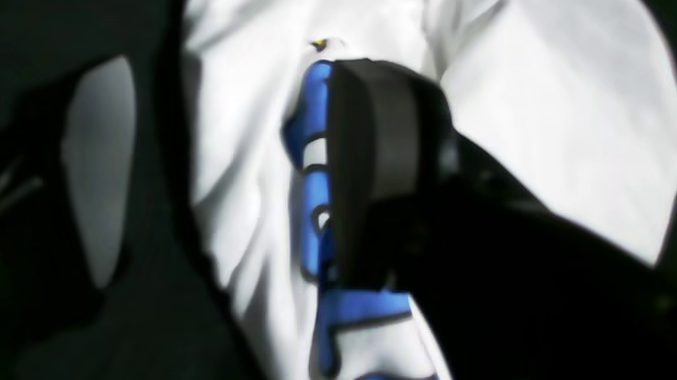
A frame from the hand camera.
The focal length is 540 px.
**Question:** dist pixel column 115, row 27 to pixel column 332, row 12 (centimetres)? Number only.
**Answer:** 10.8

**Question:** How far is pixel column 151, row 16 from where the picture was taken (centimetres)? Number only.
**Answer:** 23.0

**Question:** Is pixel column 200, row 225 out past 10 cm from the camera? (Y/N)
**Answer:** Y

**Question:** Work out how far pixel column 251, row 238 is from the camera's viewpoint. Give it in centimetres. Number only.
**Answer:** 21.9

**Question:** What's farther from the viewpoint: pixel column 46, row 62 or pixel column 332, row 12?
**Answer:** pixel column 332, row 12

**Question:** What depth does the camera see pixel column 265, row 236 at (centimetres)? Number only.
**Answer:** 22.0

